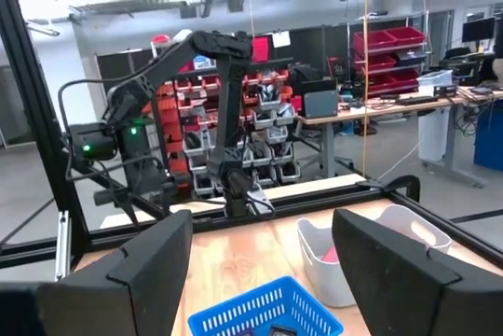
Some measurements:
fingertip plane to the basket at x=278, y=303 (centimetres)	23.1
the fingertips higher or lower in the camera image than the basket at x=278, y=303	higher
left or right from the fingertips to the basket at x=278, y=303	right
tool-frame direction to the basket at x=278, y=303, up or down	down
